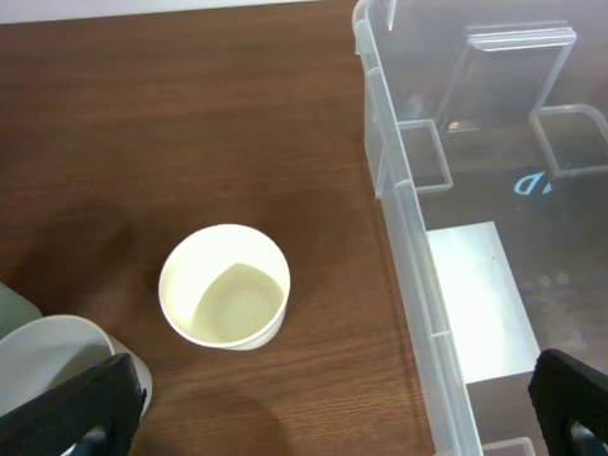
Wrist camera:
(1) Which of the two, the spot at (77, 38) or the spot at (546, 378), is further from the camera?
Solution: spot at (77, 38)
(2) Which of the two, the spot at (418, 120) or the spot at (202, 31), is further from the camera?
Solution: spot at (202, 31)
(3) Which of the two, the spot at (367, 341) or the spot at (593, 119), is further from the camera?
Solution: spot at (593, 119)
